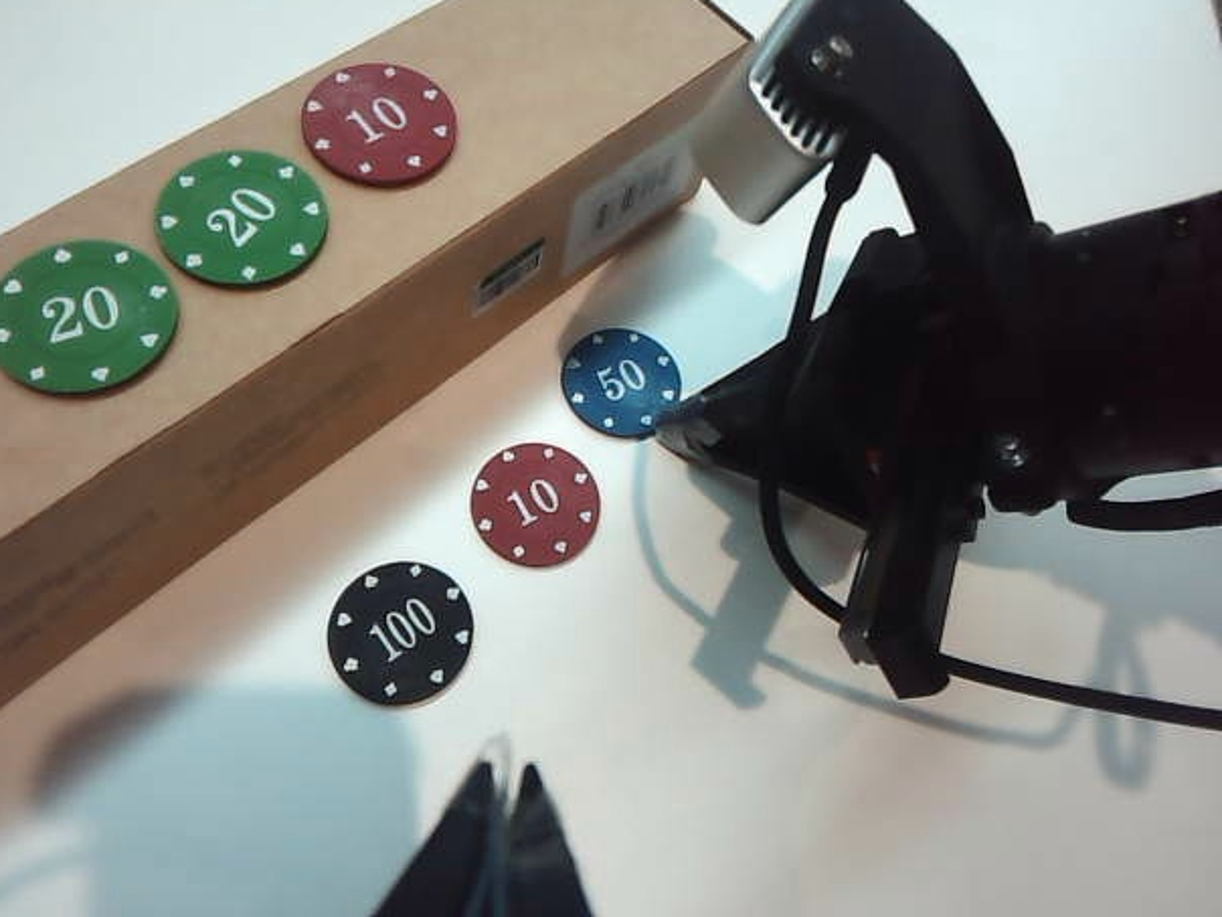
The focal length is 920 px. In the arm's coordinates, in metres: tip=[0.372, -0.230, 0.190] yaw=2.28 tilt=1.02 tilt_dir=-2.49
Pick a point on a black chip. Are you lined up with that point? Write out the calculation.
Black chip: pixel (403, 632)
Spot straight below the gripper: (489, 886)
Offset right in the picture ≈ -0.027 m
Offset up in the picture ≈ 0.060 m
Picture right, in the arm's axes = (cos(yaw), sin(yaw)) = (cos(2.28), sin(2.28)) = (-0.651, 0.759)
Picture up, in the arm's axes = (-sin(yaw), cos(yaw)) = (-0.759, -0.651)
Move = offset right * picture right + offset up * picture up = -0.027 * (-0.651, 0.759) + 0.060 * (-0.759, -0.651) = (-0.028, -0.060) m
New position = tip + move = (0.372, -0.230) + (-0.028, -0.060) = (0.344, -0.290) m
Distance to move = sqrt((-0.028)^2 + (-0.060)^2) = 0.066 m
Lined up (within 0.02 m)? 0.066 >= 0.02, so no
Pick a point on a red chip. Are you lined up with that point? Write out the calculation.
Red chip: pixel (535, 503)
Spot straight below the gripper: (489, 886)
Offset right in the picture ≈ 0.006 m
Offset up in the picture ≈ 0.100 m
Picture right, in the arm's axes = (cos(yaw), sin(yaw)) = (cos(2.28), sin(2.28)) = (-0.651, 0.759)
Picture up, in the arm's axes = (-sin(yaw), cos(yaw)) = (-0.759, -0.651)
Move = offset right * picture right + offset up * picture up = 0.006 * (-0.651, 0.759) + 0.100 * (-0.759, -0.651) = (-0.080, -0.061) m
New position = tip + move = (0.372, -0.230) + (-0.080, -0.061) = (0.292, -0.291) m
Distance to move = sqrt((-0.080)^2 + (-0.061)^2) = 0.101 m
Lined up (within 0.02 m)? 0.101 >= 0.02, so no
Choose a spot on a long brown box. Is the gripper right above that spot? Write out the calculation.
Long brown box: pixel (233, 349)
Spot straight below the gripper: (489, 886)
Offset right in the picture ≈ -0.064 m
Offset up in the picture ≈ 0.101 m
Picture right, in the arm's axes = (cos(yaw), sin(yaw)) = (cos(2.28), sin(2.28)) = (-0.651, 0.759)
Picture up, in the arm's axes = (-sin(yaw), cos(yaw)) = (-0.759, -0.651)
Move = offset right * picture right + offset up * picture up = -0.064 * (-0.651, 0.759) + 0.101 * (-0.759, -0.651) = (-0.035, -0.114) m
New position = tip + move = (0.372, -0.230) + (-0.035, -0.114) = (0.337, -0.344) m
Distance to move = sqrt((-0.035)^2 + (-0.114)^2) = 0.119 m
Lined up (within 0.02 m)? 0.119 >= 0.02, so no
